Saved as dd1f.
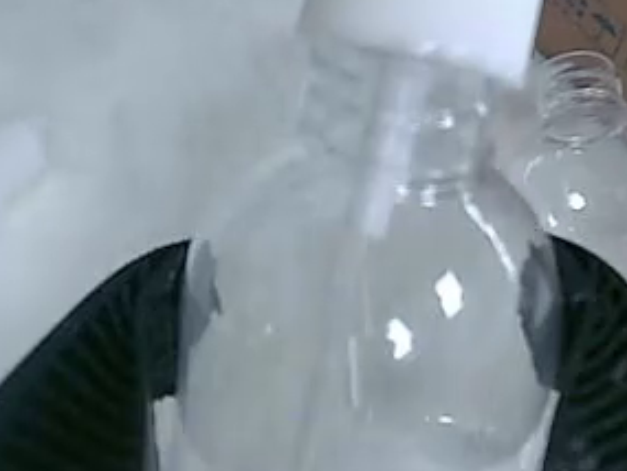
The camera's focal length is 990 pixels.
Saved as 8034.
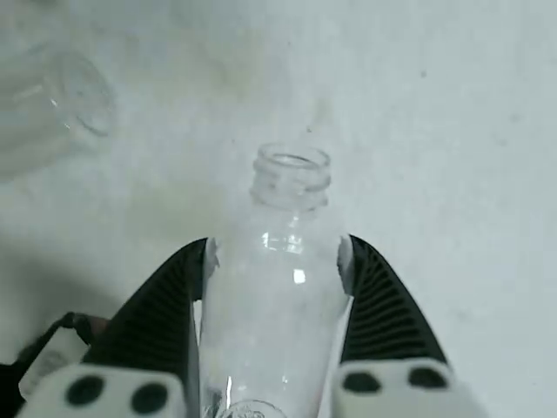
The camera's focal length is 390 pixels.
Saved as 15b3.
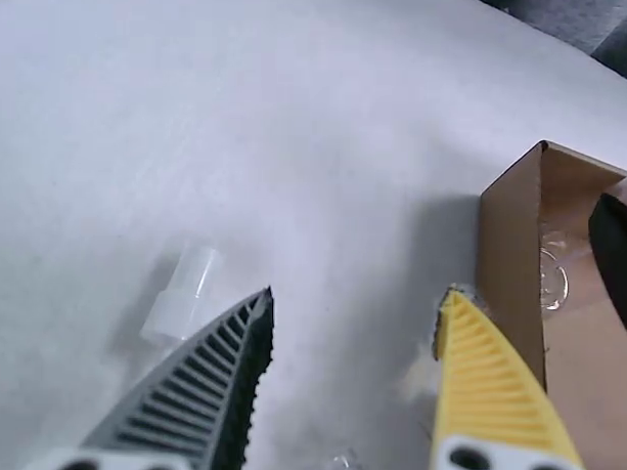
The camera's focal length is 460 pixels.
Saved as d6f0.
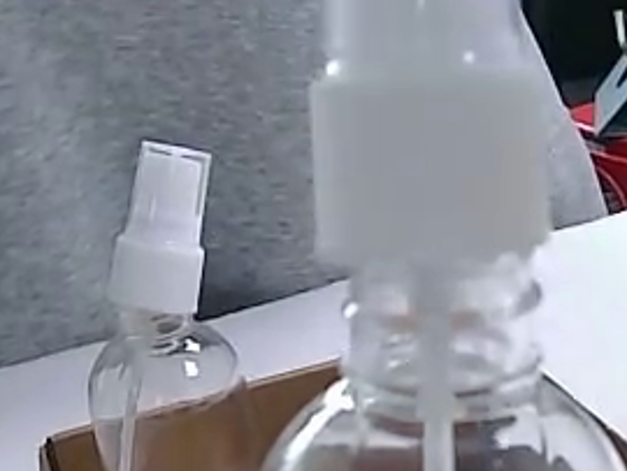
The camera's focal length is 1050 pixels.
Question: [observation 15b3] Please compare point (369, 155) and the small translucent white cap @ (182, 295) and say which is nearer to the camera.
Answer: The closer one is the small translucent white cap @ (182, 295).

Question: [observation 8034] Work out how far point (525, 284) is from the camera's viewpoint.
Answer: Its depth is about 205 mm.

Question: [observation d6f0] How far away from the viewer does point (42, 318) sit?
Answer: 524 mm, roughly.

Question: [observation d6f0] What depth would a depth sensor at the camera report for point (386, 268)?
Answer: Maybe 96 mm.

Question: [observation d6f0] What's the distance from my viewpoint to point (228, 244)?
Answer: I'd estimate 555 mm.

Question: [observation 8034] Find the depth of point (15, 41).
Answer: 165 mm, roughly.

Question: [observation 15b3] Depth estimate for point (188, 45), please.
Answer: Somewhere near 259 mm.

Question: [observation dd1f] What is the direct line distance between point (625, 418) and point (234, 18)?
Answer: Somewhere around 188 mm.

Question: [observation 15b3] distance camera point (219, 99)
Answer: Point (219, 99) sits about 247 mm away.

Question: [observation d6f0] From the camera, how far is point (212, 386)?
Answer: 297 mm or so.

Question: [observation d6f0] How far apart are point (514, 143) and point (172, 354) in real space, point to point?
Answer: It's about 211 mm.

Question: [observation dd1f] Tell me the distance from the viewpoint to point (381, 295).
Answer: Close to 112 mm.

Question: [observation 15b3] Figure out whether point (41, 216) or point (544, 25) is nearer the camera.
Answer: It's point (41, 216).

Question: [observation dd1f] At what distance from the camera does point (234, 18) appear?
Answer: 263 mm.

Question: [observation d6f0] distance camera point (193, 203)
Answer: It's 284 mm away.

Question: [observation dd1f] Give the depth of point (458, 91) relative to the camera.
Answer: Roughly 102 mm.

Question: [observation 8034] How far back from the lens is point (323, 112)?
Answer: Its depth is about 171 mm.

